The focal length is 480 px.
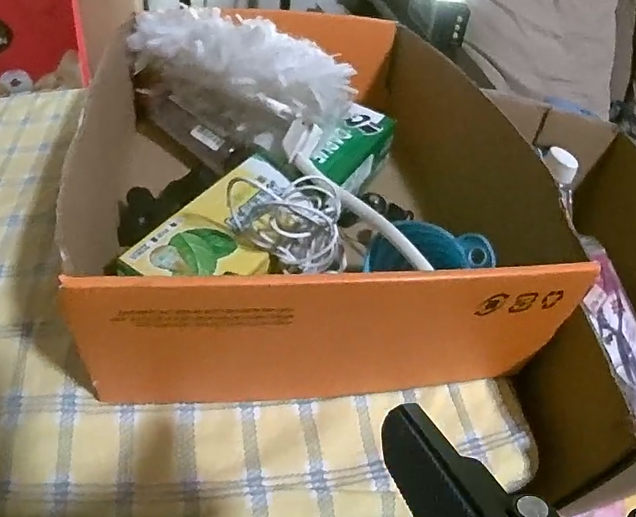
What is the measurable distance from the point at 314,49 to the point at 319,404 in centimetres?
20.6

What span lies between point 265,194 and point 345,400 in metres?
0.12

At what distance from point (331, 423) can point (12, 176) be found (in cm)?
29.0

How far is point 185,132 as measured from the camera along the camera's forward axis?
0.33 meters

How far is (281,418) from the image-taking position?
218 millimetres

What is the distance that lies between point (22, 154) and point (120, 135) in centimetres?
10.5

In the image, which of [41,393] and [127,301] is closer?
[127,301]

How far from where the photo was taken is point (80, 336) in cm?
15.8

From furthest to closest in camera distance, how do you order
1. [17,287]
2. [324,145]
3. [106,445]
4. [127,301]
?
[324,145] → [17,287] → [106,445] → [127,301]

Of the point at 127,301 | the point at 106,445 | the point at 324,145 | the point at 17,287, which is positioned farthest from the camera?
the point at 324,145

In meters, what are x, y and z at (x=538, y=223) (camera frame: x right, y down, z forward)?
(0.133, -0.021, 0.259)

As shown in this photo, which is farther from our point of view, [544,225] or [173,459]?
[544,225]

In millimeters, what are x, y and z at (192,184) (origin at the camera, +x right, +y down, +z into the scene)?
(-79, -48, 291)

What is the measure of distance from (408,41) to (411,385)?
29.1 cm

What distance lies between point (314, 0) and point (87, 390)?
115.5 centimetres

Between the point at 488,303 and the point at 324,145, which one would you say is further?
the point at 324,145

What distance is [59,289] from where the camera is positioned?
13.9 centimetres

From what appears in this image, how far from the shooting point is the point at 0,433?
0.18m

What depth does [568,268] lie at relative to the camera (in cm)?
19.2

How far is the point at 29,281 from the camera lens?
243mm

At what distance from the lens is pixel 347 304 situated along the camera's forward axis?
6.80 inches

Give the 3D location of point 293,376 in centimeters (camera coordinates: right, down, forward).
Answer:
(-1.0, 5.2, 20.7)

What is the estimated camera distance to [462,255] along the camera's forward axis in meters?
0.23
